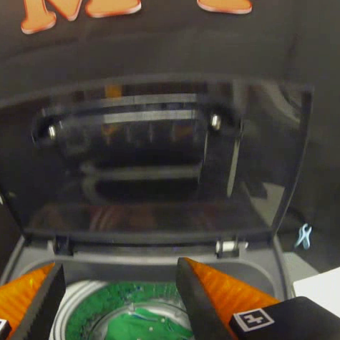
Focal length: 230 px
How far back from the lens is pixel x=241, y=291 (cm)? 10.6 cm
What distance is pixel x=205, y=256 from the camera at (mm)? 281 mm
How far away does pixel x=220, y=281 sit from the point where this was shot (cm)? 11.9 cm
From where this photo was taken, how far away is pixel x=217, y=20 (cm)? 51.8 cm
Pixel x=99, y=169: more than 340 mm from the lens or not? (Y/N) N
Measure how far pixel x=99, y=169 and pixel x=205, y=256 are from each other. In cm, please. 18.1 cm
